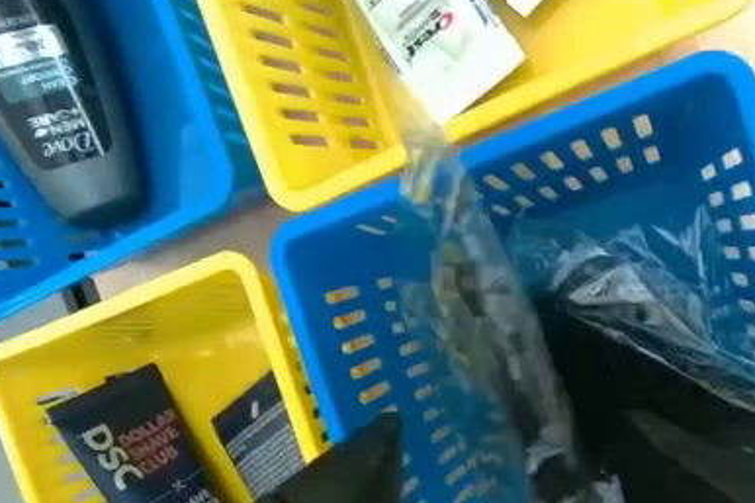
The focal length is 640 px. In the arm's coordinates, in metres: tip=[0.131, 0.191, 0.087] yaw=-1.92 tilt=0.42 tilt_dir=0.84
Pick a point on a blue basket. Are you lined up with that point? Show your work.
Blue basket: pixel (709, 206)
Where the gripper would land: (597, 338)
Offset right in the image ≈ 0.027 m
Offset up in the image ≈ 0.039 m
Image right, in the arm's axes = (cos(yaw), sin(yaw)) = (cos(-1.92), sin(-1.92)) = (-0.342, -0.940)
Image up, in the arm's axes = (-sin(yaw), cos(yaw)) = (0.940, -0.342)
Move = offset right × image right + offset up × image up = 0.027 × (-0.342, -0.940) + 0.039 × (0.940, -0.342) = (0.027, -0.039) m
Target = tip + move = (0.131, 0.191) + (0.027, -0.039) = (0.158, 0.152) m
Length of the move = √(0.027² + (-0.039)²) = 0.047 m
Lined up (within 0.02 m)? 0.047 ≥ 0.02, so no
